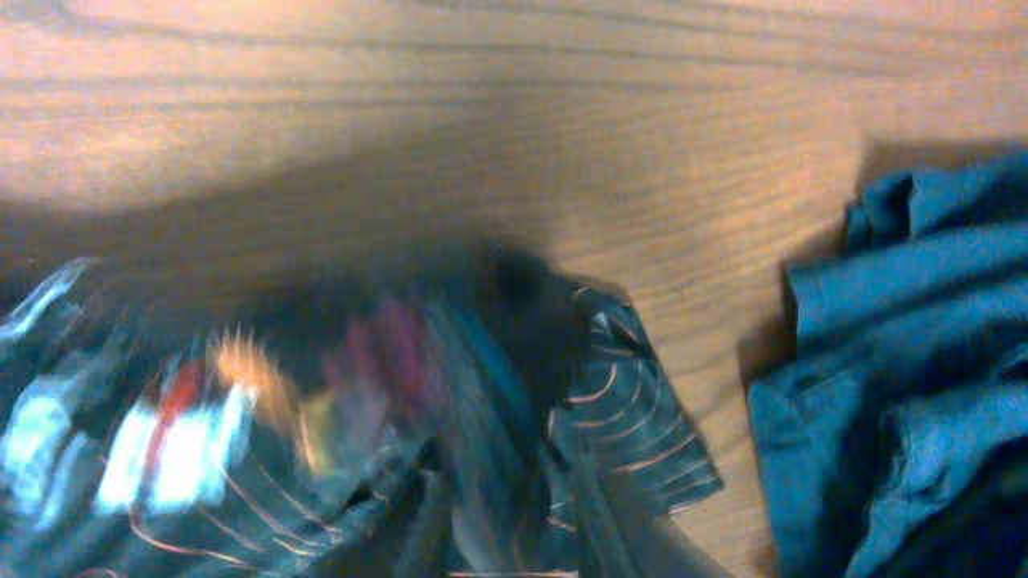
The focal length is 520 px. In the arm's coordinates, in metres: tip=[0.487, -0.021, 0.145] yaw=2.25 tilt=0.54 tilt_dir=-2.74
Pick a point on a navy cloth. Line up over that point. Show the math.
Navy cloth: at (887, 415)
Spot straight below the gripper: (458, 390)
Gap right in the image ≈ 0.174 m
Gap up in the image ≈ -0.007 m
Image right, in the arm's axes = (cos(yaw), sin(yaw)) = (cos(2.25), sin(2.25)) = (-0.628, 0.778)
Image up, in the arm's axes = (-sin(yaw), cos(yaw)) = (-0.778, -0.628)
Move = gap right × image right + gap up × image up = 0.174 × (-0.628, 0.778) + (-0.007) × (-0.778, -0.628) = (-0.104, 0.140) m
Target = tip + move = (0.487, -0.021) + (-0.104, 0.140) = (0.383, 0.119) m
Distance to move = √((-0.104)² + 0.140²) = 0.174 m
Lined up before the move (within 0.02 m)? 0.174 ≥ 0.02, so no
